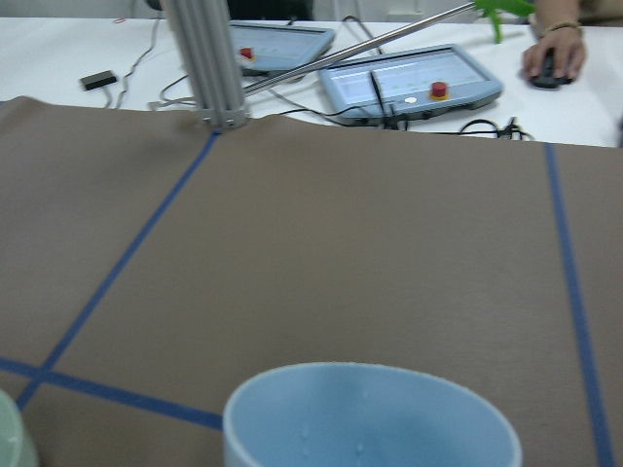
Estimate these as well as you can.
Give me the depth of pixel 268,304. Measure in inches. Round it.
15 inches
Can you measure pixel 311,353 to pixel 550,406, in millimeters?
167 millimeters
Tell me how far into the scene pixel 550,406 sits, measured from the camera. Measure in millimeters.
301 millimeters
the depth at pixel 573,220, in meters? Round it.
0.43 meters
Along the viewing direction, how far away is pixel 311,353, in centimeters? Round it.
34 centimeters
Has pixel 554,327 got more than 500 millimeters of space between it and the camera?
nope
